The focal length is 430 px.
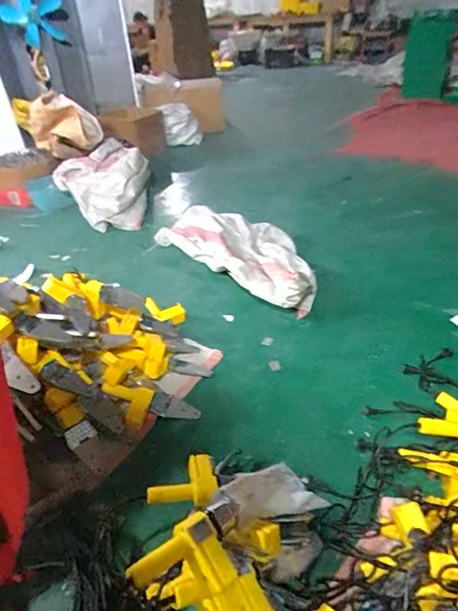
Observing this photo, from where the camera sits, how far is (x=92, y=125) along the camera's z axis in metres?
2.237

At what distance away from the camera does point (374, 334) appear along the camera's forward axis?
5.009 ft

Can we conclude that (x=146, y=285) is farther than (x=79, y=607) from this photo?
Yes

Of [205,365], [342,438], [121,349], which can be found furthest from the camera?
[205,365]

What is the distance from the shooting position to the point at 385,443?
1.059 metres

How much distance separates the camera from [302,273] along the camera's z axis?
55.81 inches

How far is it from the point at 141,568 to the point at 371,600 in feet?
1.274

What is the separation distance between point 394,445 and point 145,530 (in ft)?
2.008

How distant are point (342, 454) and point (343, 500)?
0.121 metres

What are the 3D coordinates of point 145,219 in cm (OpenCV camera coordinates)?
(-41.6, -42.4, 214.0)

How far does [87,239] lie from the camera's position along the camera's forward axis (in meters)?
2.101

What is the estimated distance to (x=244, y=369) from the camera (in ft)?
4.537

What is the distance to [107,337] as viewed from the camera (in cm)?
122.2

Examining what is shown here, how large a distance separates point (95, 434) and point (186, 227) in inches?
44.27

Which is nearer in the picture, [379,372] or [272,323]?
[379,372]

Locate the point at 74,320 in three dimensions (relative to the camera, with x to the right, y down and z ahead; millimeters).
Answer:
(-402, 38, 1124)

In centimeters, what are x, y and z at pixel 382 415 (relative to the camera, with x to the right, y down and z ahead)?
(40.3, 28.9, 113.1)

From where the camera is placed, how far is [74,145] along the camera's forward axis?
228.2 centimetres

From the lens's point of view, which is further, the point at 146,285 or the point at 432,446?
the point at 146,285

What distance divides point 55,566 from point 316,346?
94.4 centimetres

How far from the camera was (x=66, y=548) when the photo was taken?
0.884 metres

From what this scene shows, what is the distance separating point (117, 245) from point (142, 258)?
0.594ft

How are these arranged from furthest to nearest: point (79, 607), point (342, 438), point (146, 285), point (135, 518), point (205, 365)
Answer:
point (146, 285) → point (205, 365) → point (342, 438) → point (135, 518) → point (79, 607)
